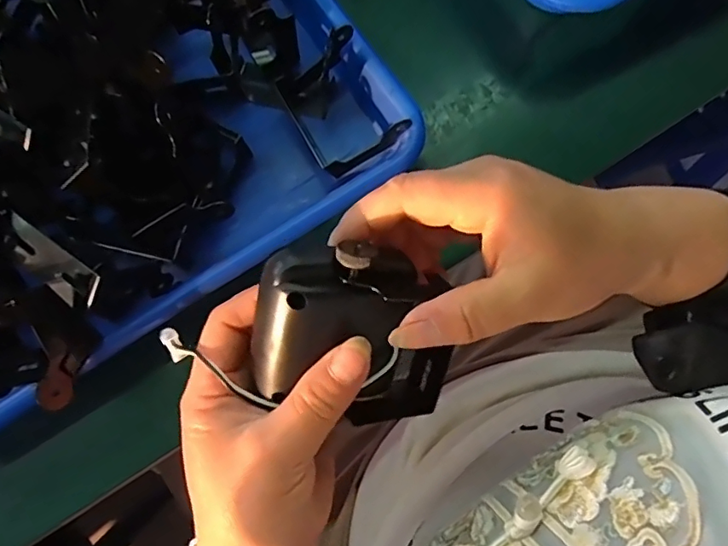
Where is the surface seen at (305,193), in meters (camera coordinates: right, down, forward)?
(-0.034, -0.047, 0.312)

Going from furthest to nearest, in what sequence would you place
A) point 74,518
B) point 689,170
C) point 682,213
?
point 689,170 → point 74,518 → point 682,213

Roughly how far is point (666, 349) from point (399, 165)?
0.16 metres

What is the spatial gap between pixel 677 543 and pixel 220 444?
16.7 centimetres

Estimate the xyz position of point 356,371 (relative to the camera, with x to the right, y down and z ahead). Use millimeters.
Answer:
(-3, 38, 205)

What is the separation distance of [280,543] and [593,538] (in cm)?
12.0

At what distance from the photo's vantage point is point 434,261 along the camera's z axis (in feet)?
0.83

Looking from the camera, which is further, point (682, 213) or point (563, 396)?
point (563, 396)

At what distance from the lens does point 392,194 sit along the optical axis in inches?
8.23

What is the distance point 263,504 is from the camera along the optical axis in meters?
0.20

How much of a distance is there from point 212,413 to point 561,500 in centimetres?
14.7

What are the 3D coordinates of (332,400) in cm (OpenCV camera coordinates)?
(-1.2, 4.9, 20.3)

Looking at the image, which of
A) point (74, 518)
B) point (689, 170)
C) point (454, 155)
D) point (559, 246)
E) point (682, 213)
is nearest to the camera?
point (559, 246)

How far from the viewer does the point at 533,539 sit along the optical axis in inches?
8.37

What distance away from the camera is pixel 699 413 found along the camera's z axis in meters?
0.21

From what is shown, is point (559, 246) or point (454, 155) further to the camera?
point (454, 155)

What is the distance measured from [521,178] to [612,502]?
129mm

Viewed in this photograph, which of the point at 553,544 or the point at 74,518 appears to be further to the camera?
the point at 74,518

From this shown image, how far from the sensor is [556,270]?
0.20m

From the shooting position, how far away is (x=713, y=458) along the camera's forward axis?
0.640ft

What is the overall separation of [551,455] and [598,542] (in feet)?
0.16

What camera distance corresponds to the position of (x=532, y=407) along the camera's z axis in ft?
1.16

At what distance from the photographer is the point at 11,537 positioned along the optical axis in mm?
591
